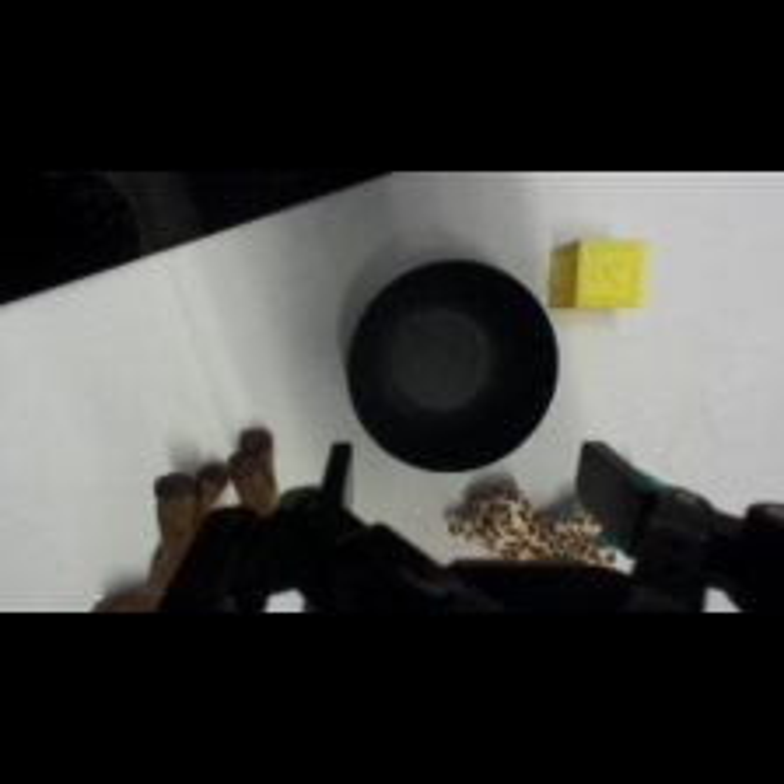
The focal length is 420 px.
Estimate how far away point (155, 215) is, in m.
1.215
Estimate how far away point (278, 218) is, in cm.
38.0
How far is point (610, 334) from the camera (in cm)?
41.8
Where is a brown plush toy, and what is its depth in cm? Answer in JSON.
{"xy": [183, 502], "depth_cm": 35.6}
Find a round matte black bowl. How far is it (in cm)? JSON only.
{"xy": [453, 365], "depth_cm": 40.8}
